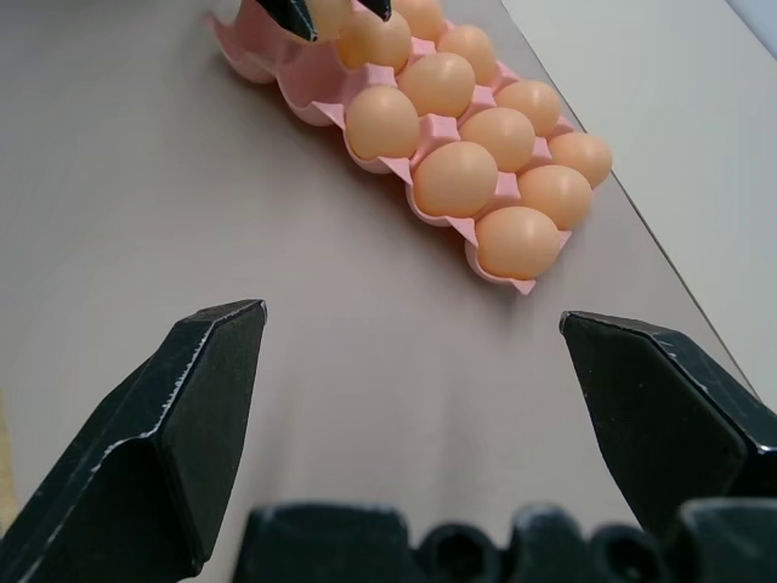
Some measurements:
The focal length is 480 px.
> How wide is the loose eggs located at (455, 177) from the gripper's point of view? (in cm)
4.3 cm
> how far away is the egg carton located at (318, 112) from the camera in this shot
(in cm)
24.5 cm
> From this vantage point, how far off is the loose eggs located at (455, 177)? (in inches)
9.4 in
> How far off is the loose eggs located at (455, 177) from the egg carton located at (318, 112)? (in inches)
3.1 in
